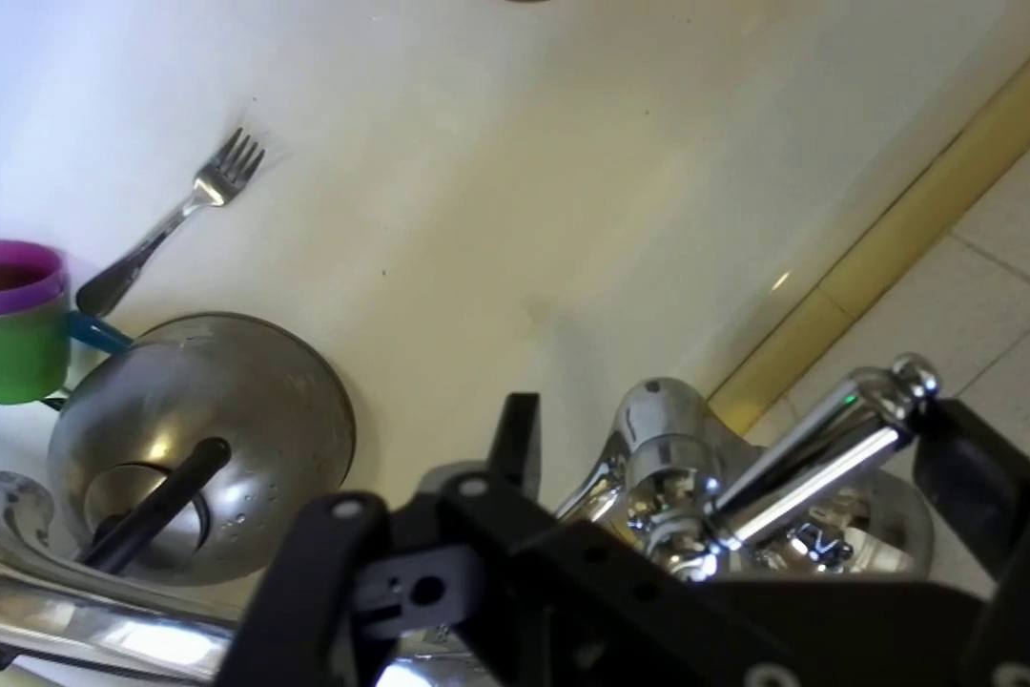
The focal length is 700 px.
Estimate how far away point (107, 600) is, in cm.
17.1
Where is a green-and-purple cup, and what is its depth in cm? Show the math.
Pixel: (21, 348)
Opposite edges: (54, 252), (54, 391)
Apparent span = 391 − 252 = 139 px
Physical span ≈ 10.5 cm
Distance = focal length × physical span / apparent span = 700 × 10.5 / 139 = 52.9 cm
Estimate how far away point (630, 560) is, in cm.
9.0
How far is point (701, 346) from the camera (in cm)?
39.4
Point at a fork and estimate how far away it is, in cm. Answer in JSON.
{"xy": [212, 189], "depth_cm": 49.1}
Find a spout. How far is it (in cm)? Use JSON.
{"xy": [92, 610], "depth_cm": 16.9}
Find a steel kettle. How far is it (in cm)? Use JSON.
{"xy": [256, 428], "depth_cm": 47.4}
